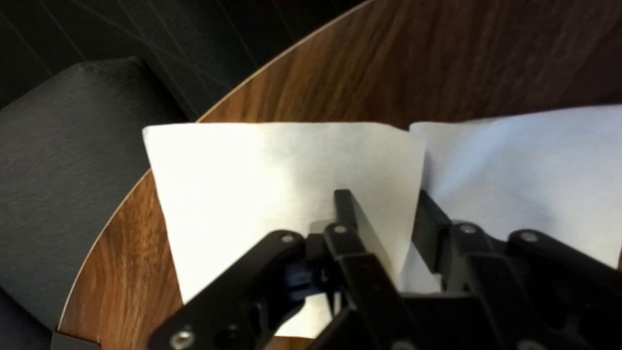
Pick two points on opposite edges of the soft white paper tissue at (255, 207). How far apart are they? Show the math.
Physical size ~ 12.1 cm
Edges: (163, 214), (417, 196)
Size in pixels = sqrt((417 - 163)**2 + (214 - 196)**2) = 255 px
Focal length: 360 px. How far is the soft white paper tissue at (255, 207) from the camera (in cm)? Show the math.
Distance from the camera = focal length * physical size / size in pixels = 360 * 12.1 / 255 = 17.1 cm
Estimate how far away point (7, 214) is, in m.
0.928
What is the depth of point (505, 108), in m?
0.150
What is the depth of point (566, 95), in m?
0.147
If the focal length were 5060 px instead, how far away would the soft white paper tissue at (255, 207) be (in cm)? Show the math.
Distance from the camera = focal length * physical size / size in pixels = 5060 * 12.1 / 255 = 240.1 cm
